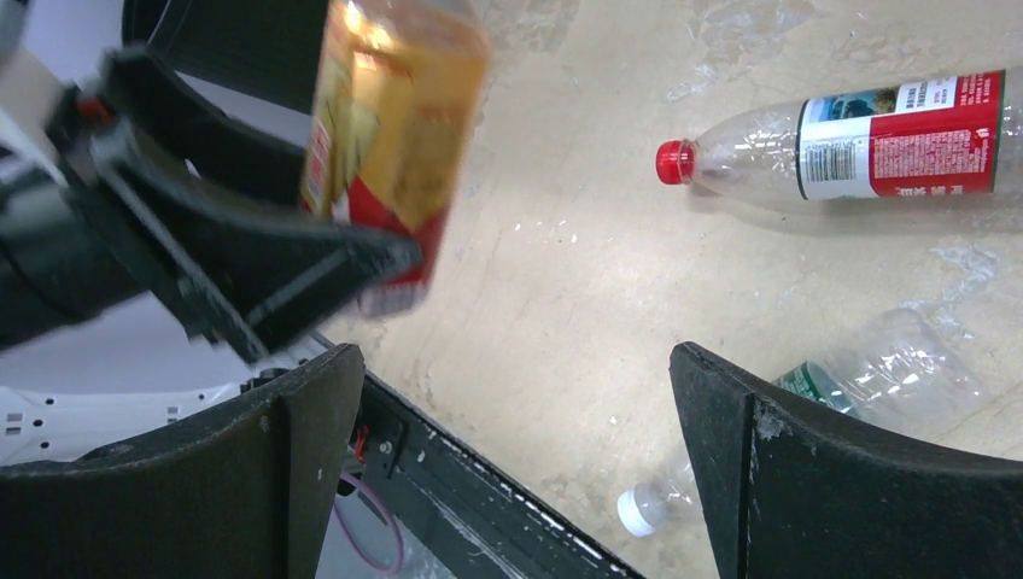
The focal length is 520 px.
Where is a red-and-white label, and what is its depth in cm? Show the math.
Position in the image: (900, 141)
Opposite edges: (899, 87), (903, 195)
Apparent span = sqrt((903 - 899)**2 + (195 - 87)**2) = 108 px
True span ~ 5.9 cm
Distance = focal length * true span / apparent span = 520 * 5.9 / 108 = 28.4 cm
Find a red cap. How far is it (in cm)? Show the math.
Position in the image: (676, 153)
Opposite edges: (674, 141), (674, 183)
Apparent span = 183 - 141 = 42 px
True span ~ 3.0 cm
Distance = focal length * true span / apparent span = 520 * 3.0 / 42 = 37.1 cm
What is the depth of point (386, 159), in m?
0.207
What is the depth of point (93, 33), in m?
0.589
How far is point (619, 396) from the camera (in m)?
0.428
